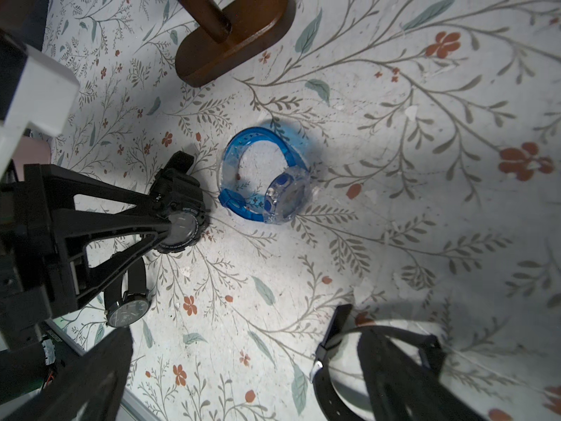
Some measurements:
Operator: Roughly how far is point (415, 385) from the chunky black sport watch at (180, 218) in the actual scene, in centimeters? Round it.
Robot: Around 17 centimeters, point to point.
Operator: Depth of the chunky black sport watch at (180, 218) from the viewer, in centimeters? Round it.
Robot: 19 centimeters, roughly.
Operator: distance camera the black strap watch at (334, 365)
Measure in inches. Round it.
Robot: It's about 7 inches away.
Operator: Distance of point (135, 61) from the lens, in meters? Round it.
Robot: Around 0.29 meters.
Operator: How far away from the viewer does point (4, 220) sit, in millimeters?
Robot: 99 millimeters from the camera.
